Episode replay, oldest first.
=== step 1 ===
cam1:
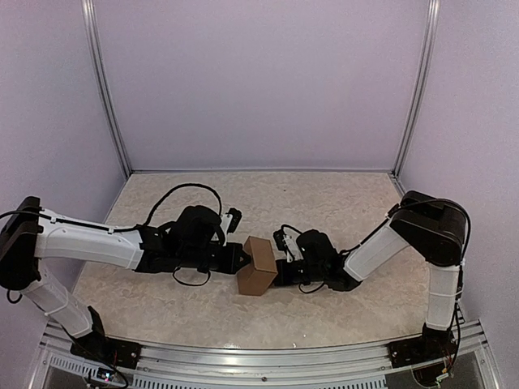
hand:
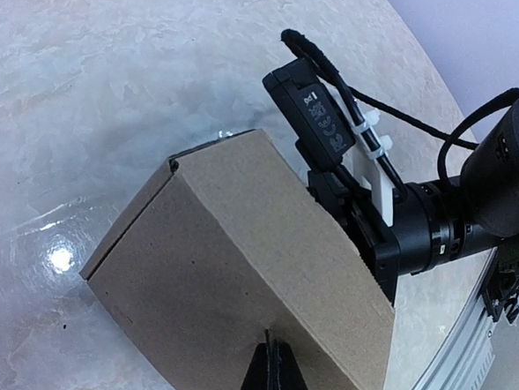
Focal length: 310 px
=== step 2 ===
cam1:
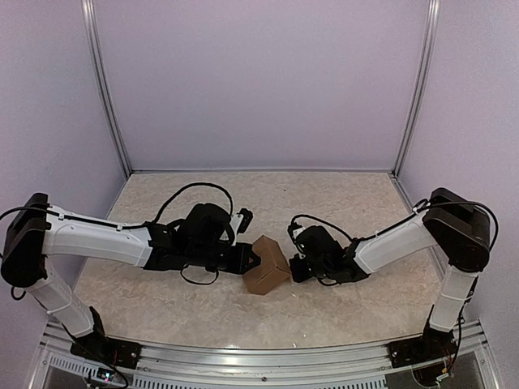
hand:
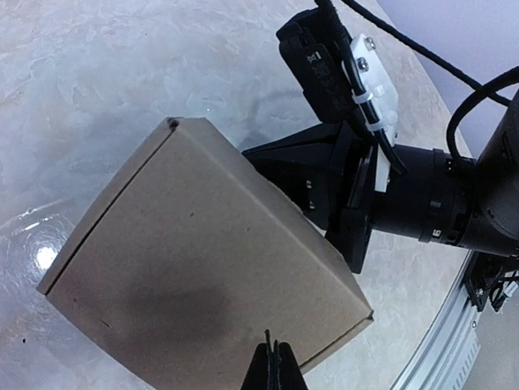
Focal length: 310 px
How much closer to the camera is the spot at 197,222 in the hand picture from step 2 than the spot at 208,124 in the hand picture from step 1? 134 mm
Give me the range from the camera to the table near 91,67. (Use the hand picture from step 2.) approx. 198 mm
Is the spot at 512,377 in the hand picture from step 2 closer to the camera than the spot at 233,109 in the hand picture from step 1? no
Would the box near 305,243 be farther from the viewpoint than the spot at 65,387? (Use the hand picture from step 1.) no
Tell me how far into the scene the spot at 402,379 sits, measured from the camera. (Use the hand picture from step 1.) approx. 242 mm
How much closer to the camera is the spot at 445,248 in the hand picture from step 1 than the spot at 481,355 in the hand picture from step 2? 175 mm
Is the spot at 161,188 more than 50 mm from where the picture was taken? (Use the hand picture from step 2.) yes
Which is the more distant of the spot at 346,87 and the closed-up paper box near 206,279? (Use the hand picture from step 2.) the spot at 346,87
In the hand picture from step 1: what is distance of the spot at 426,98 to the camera approx. 421 mm
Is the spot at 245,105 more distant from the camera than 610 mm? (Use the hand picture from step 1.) no
